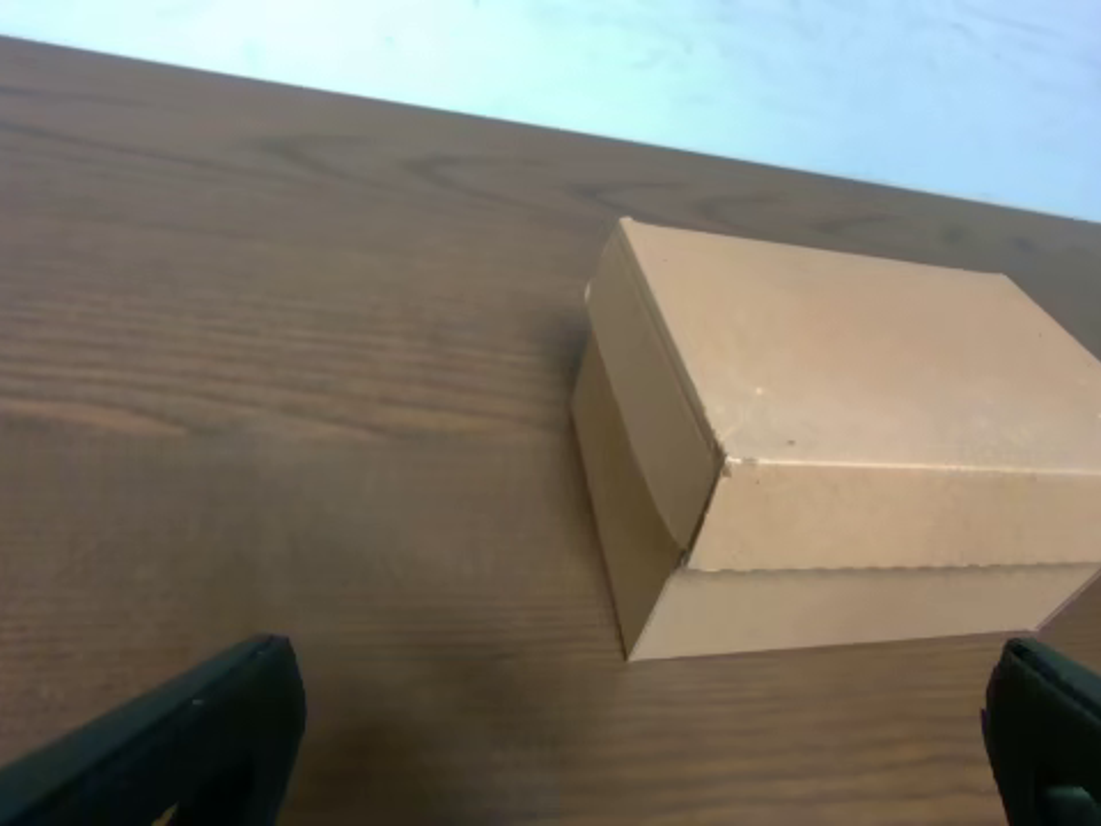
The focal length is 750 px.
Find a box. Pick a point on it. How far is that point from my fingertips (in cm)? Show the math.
Where the fingertips would meet: at (630, 678), depth ≈ 9.5 cm
Box: at (879, 466), depth ≈ 20.7 cm
Ahead = object depth - fingertip depth = 20.7 - 9.5 = 11.2 cm
Right of the fingertips ≈ 6.8 cm
Down from the fingertips ≈ -1.9 cm
Distance = √(ahead² + right² + down²) = √(11.2² + 6.8² + (-1.9)²) = 13.2 cm
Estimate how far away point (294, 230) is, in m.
0.40
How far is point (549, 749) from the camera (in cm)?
23.4
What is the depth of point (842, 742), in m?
0.26
